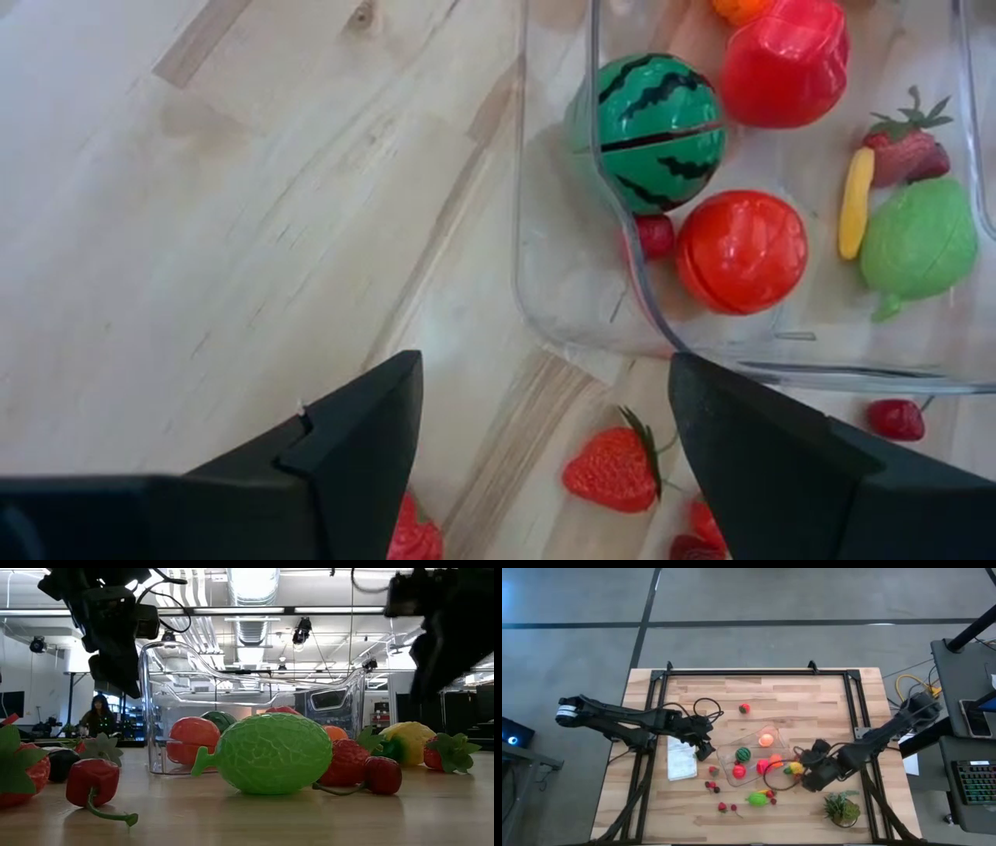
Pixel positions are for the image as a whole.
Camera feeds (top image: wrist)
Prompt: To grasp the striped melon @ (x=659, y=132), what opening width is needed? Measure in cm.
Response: Roughly 5 centimetres.

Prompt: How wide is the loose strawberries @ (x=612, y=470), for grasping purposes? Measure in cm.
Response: Roughly 3 centimetres.

